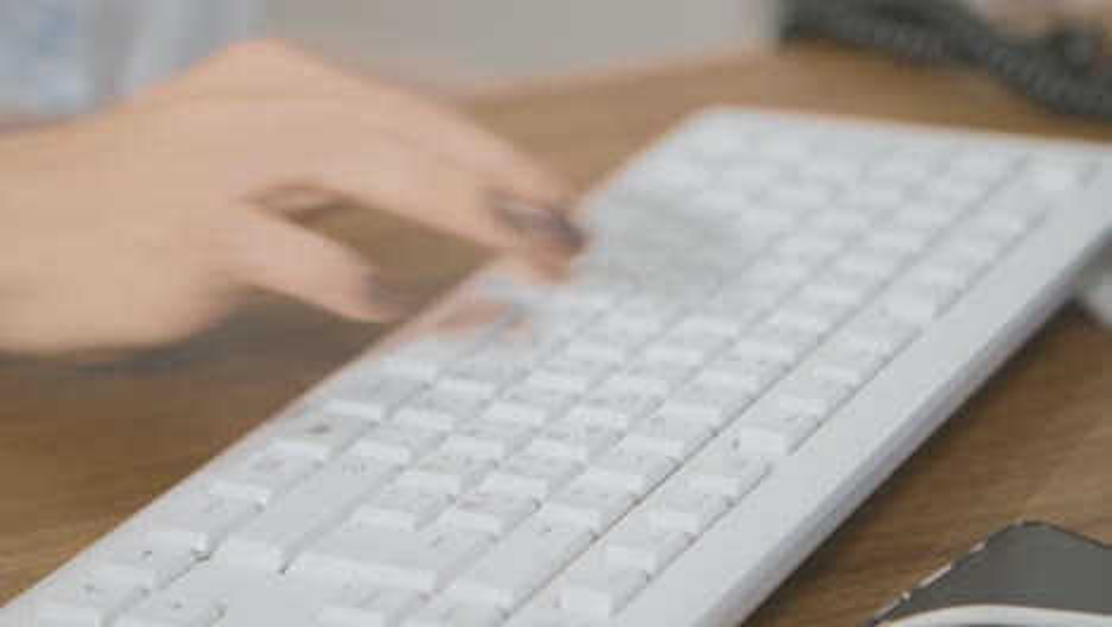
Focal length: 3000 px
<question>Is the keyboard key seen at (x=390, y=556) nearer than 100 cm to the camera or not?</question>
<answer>yes</answer>
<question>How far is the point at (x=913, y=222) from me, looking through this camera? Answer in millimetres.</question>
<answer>roughly 698 mm</answer>
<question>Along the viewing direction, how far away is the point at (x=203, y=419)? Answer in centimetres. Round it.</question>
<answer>roughly 66 cm</answer>
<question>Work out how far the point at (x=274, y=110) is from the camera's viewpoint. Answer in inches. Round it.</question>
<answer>roughly 27 in</answer>
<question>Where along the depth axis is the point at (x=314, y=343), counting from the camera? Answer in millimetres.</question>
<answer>roughly 704 mm</answer>
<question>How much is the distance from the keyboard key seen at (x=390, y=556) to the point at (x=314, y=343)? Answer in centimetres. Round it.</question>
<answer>roughly 16 cm</answer>
